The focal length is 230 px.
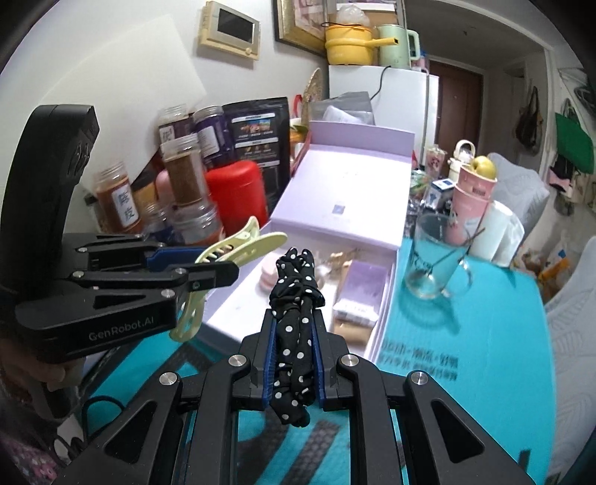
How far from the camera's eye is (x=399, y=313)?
0.29 meters

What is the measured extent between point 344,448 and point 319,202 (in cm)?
35.6

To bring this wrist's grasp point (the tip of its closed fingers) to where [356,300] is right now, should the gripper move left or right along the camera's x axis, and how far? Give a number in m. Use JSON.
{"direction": "right", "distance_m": 0.069}

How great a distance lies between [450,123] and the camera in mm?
2455

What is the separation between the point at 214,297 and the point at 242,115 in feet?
1.13

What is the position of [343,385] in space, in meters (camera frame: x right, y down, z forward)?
(0.017, 0.043, 0.066)

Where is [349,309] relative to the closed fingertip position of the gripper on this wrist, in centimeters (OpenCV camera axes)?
(5.8, 2.2, 10.4)

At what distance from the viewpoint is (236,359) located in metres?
0.07

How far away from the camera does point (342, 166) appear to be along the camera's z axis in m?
0.41

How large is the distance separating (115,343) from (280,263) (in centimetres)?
9.9

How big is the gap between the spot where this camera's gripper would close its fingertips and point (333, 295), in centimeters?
20.3

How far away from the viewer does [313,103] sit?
58.9cm

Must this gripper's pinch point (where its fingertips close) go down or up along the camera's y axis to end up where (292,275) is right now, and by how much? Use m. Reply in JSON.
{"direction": "up", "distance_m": 0.025}

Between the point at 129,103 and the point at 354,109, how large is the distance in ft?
1.80

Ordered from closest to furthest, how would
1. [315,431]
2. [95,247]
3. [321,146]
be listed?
[95,247], [315,431], [321,146]

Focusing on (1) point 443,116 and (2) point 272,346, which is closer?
(2) point 272,346

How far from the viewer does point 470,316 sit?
0.26 meters

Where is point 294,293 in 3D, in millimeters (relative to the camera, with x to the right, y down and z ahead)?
(1, 19, 114)

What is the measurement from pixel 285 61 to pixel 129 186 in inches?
30.26

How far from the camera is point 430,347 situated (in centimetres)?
24.0

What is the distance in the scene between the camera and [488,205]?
315 mm

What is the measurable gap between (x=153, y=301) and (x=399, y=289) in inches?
13.07

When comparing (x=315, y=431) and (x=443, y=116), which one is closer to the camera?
(x=315, y=431)

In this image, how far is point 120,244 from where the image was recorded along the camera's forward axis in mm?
127

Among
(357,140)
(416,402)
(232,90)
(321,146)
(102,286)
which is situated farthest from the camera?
(232,90)

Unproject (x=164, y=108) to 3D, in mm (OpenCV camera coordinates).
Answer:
(-241, -275, 318)

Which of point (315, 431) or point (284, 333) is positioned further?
point (315, 431)
